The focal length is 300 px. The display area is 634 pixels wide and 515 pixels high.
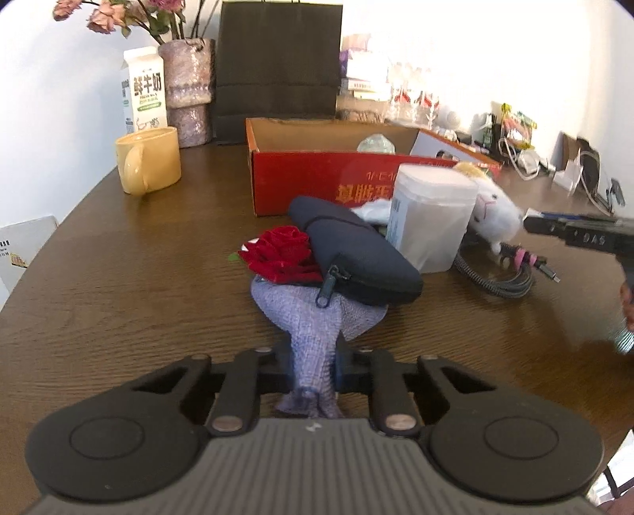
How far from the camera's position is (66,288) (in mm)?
198

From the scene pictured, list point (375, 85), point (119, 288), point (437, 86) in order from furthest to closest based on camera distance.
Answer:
point (437, 86) → point (375, 85) → point (119, 288)

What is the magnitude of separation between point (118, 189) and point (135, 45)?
43.8 centimetres

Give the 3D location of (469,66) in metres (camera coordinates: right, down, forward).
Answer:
(0.482, -0.616, 0.672)

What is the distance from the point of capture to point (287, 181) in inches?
11.48

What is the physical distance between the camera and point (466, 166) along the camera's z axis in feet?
0.951

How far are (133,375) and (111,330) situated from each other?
0.156ft

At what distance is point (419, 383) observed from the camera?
87mm

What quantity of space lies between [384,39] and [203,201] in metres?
0.657

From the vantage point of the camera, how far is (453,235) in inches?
8.78

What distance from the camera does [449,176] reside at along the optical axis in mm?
213

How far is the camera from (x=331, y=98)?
0.570m

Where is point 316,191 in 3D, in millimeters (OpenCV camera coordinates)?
(2, -77, 306)

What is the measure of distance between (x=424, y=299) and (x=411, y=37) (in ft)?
2.547

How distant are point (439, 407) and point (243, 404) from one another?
52 millimetres

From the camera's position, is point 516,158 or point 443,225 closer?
point 443,225

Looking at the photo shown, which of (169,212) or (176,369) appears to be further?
(169,212)

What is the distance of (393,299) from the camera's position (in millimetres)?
178

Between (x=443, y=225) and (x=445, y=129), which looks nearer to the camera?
(x=443, y=225)

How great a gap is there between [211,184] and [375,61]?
17.61 inches

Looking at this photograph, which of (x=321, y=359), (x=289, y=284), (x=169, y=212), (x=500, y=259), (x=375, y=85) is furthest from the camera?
(x=375, y=85)

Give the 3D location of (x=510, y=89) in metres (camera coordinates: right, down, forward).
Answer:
(0.687, -0.614, 0.733)

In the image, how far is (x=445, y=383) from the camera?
74mm
